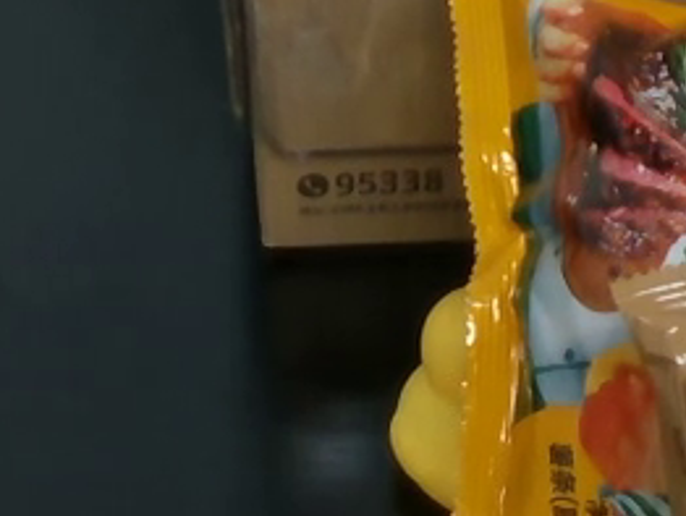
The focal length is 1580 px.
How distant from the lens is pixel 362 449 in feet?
1.309

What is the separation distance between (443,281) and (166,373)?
0.082 m

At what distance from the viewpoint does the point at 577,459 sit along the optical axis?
0.324 metres

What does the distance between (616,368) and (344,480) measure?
0.098 m

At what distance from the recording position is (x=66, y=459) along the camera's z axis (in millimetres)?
397

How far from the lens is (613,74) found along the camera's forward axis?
0.336m

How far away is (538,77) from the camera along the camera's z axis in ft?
1.147

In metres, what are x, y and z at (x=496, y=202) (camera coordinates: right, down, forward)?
(0.035, -0.013, 0.360)

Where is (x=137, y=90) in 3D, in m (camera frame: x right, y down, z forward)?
(-0.067, -0.054, 0.507)

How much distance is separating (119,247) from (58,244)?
0.058ft

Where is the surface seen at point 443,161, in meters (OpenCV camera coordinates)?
(0.027, -0.026, 0.424)

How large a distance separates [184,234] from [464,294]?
121 mm

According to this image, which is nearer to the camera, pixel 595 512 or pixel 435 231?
pixel 595 512

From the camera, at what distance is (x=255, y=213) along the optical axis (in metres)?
0.463

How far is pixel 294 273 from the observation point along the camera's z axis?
445 mm

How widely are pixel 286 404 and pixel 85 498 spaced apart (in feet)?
0.187

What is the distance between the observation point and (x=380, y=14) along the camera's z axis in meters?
0.386

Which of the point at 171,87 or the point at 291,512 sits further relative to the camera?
the point at 171,87

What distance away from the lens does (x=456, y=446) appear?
36.7cm

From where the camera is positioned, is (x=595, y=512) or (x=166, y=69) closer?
(x=595, y=512)

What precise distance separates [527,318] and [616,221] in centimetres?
3.2
